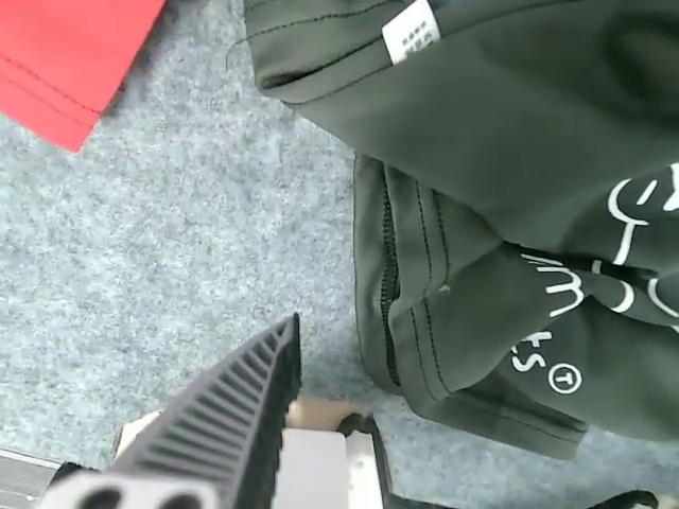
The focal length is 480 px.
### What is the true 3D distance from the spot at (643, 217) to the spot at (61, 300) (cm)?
I'd say 22.5 cm.

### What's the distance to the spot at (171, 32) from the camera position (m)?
0.148 m from the camera.

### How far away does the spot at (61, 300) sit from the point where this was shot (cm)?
19.1 cm, roughly.

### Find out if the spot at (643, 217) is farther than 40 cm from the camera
no

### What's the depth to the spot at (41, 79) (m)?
Depth: 0.131 m.

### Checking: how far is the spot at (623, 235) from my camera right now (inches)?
Roughly 6.8 in from the viewpoint.

